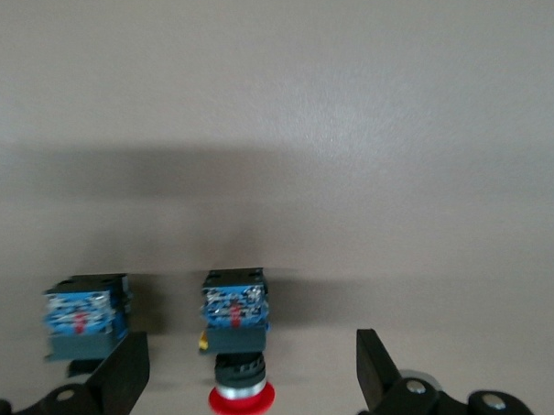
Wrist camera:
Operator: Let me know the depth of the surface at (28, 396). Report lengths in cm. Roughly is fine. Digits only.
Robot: 22
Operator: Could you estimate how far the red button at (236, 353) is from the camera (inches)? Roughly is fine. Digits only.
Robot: 8
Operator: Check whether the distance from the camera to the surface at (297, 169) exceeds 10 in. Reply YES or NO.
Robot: NO
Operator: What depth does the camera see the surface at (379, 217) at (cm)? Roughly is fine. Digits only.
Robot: 21
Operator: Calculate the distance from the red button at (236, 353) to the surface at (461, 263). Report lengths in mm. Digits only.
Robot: 144
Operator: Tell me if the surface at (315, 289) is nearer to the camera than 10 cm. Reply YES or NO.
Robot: NO
